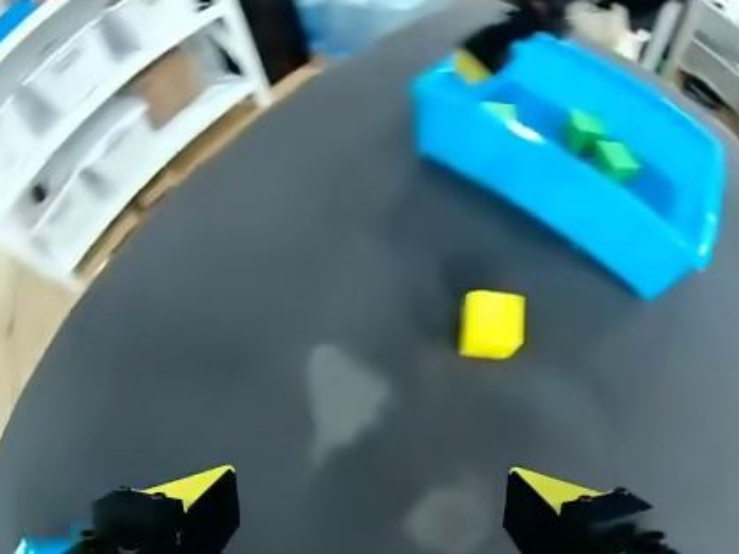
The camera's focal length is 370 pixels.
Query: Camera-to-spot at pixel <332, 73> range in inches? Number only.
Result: 14.8
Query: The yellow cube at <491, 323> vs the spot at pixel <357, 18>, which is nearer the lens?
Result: yellow cube at <491, 323>
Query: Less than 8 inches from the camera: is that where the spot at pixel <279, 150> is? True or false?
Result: false
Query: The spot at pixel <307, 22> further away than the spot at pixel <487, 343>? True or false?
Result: true
